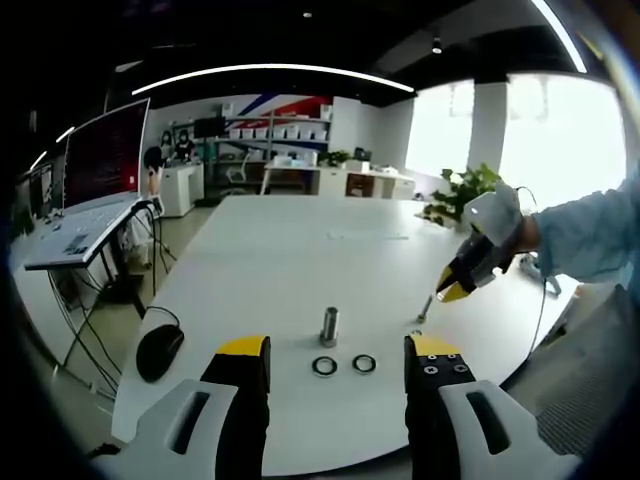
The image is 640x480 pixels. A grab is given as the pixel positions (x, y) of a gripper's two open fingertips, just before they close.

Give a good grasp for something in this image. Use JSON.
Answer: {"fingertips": [[315, 317], [346, 332]]}

